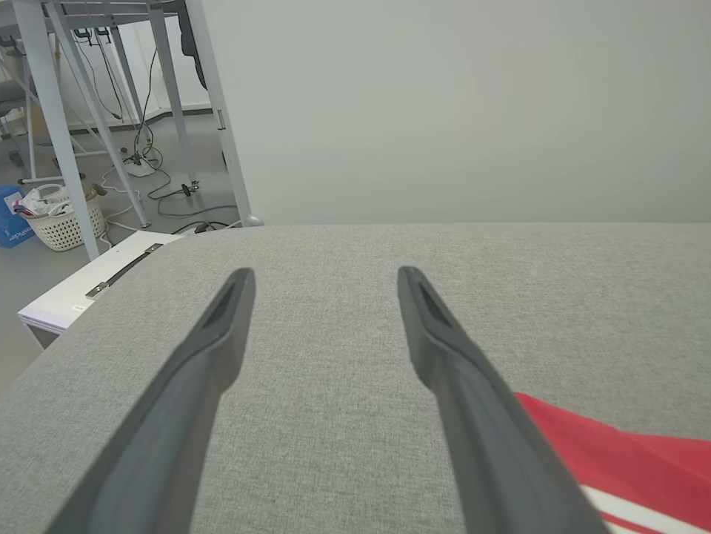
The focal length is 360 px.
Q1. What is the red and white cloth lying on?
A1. It is lying on the grey fabric-like surface.

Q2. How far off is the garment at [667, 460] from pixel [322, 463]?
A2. The distance is about 6.5 inches.

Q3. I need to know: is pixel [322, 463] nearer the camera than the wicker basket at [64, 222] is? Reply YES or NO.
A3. YES

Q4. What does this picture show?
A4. Two grey gripper fingers reach over a grey fabric-like surface with a red and white cloth at the lower right, in front of a pale panel, with table legs, cables and a basket on the floor at the left.

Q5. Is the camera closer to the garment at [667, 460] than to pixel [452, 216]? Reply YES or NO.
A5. YES

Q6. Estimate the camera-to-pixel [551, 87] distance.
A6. That's 20.3 inches.

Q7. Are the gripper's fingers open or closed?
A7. The gripper's fingers are open.

